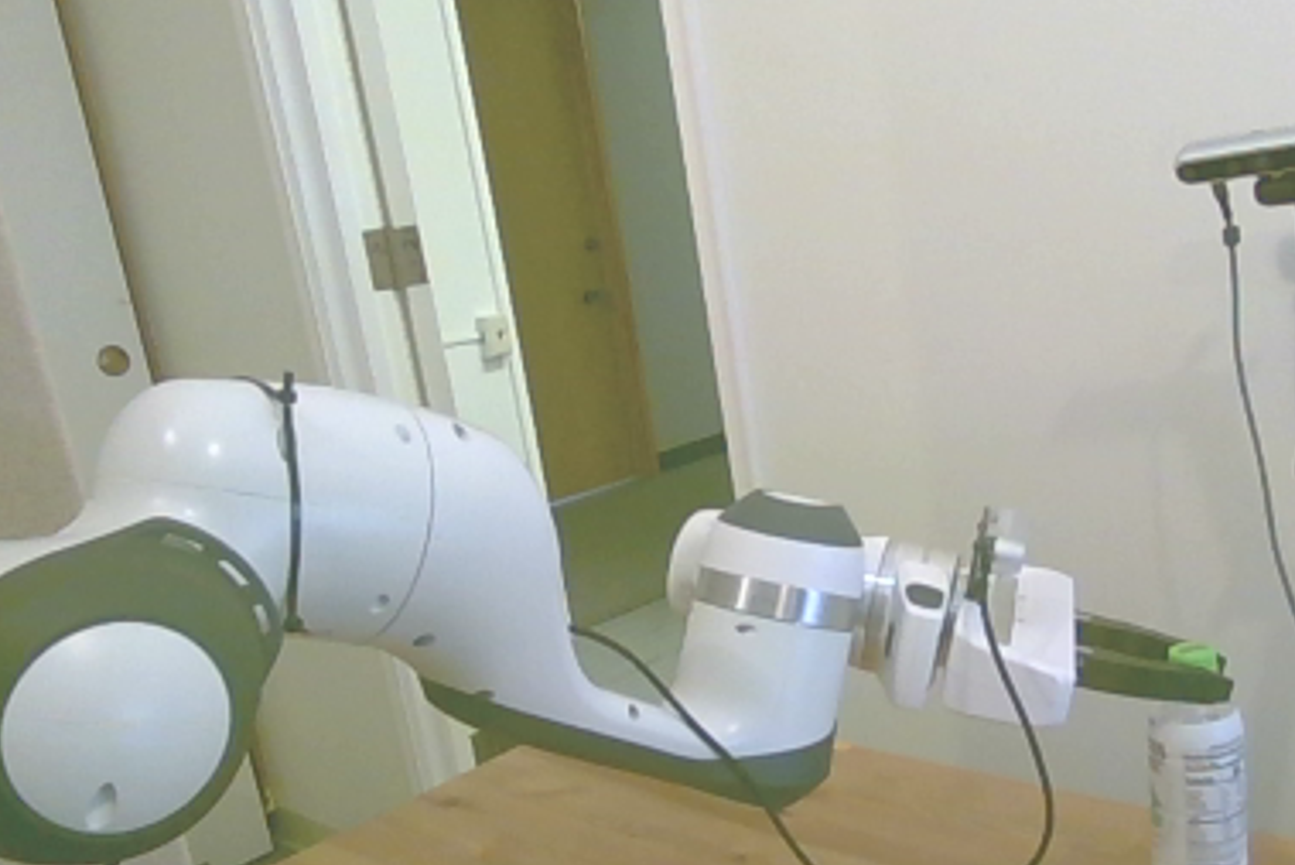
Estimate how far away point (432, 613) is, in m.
0.605
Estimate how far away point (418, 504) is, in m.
0.584
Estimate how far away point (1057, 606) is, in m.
0.860
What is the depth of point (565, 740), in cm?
67.5
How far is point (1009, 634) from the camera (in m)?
0.798
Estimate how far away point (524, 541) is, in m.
0.628
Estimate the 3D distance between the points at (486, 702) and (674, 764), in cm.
11.7
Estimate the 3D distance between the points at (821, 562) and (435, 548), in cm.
22.6
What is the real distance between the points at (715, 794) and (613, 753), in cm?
7.5
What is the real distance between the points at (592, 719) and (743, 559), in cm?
12.4
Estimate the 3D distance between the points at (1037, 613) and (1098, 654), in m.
0.049
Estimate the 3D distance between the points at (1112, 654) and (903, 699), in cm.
13.2
